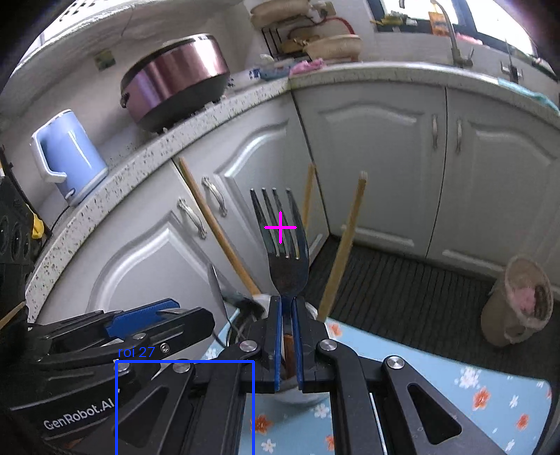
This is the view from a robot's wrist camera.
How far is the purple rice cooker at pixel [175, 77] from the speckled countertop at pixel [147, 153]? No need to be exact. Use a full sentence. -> Going straight from the purple rice cooker at pixel [175, 77] to the speckled countertop at pixel [147, 153] covers 23 centimeters.
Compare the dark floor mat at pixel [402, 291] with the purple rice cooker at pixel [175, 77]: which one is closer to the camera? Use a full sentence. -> The dark floor mat at pixel [402, 291] and the purple rice cooker at pixel [175, 77] differ in depth, and the closer of them is the purple rice cooker.
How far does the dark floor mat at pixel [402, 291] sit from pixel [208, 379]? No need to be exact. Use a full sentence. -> The actual distance between pixel [208, 379] and the dark floor mat at pixel [402, 291] is close to 88 centimeters.
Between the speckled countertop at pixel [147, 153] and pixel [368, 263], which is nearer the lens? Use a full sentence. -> Of pixel [368, 263] and the speckled countertop at pixel [147, 153], the camera is closer to the speckled countertop at pixel [147, 153].
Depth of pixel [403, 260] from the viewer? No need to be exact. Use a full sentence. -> The range from the camera to pixel [403, 260] is 85 centimeters.
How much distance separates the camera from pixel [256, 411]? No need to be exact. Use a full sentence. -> Seen from the camera, pixel [256, 411] lies at a depth of 22 centimeters.
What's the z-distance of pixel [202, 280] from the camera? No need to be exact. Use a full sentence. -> The distance from the camera to pixel [202, 280] comes out to 48 centimeters.
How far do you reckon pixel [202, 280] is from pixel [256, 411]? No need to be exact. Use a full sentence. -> The distance of pixel [202, 280] from pixel [256, 411] is about 33 centimeters.
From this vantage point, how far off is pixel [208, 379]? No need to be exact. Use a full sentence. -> The camera sees pixel [208, 379] at a depth of 6 centimeters.
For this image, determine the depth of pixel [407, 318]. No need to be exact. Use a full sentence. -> The distance from the camera to pixel [407, 318] is 69 centimeters.
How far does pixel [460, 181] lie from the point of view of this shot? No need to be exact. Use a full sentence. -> The depth of pixel [460, 181] is 45 centimeters.
